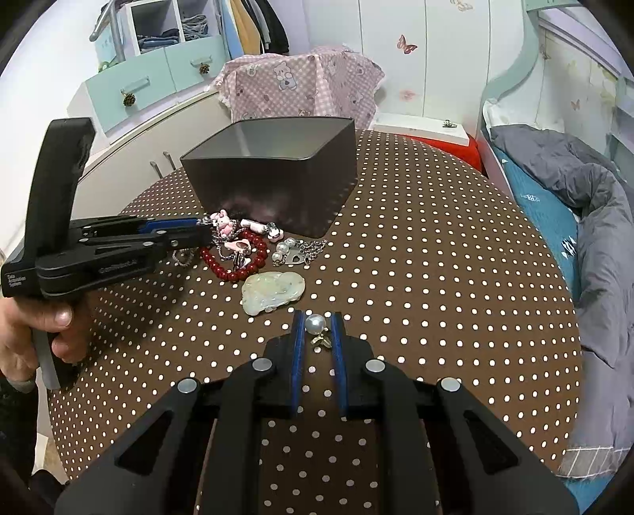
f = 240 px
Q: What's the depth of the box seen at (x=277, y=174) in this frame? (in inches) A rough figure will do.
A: 6 in
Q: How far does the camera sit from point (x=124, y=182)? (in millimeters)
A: 591 mm
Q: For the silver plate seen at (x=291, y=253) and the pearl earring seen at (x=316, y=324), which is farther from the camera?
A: the silver plate
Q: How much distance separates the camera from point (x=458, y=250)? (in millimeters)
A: 167 mm
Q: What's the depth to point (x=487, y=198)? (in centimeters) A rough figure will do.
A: 20 cm
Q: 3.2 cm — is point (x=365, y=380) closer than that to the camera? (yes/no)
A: no
